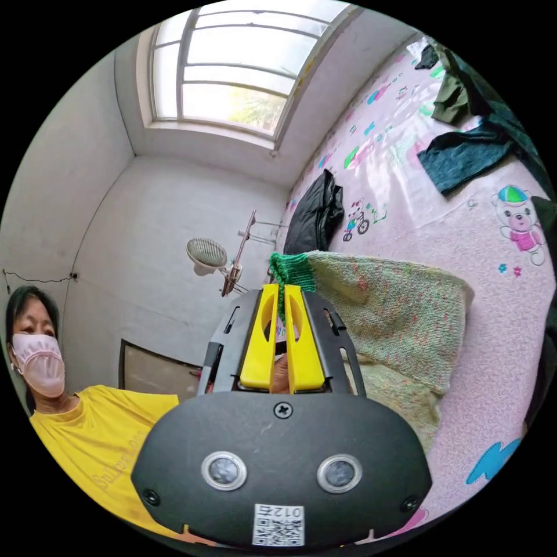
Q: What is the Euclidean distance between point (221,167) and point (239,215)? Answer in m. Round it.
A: 0.84 m.
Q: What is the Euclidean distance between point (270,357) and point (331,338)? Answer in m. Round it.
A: 0.03 m.
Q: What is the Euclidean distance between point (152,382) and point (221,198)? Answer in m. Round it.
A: 2.30 m.
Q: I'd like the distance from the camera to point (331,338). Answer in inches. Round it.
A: 3 in.
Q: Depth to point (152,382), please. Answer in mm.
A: 1269 mm.
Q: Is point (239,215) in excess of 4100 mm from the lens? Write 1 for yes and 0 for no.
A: 0
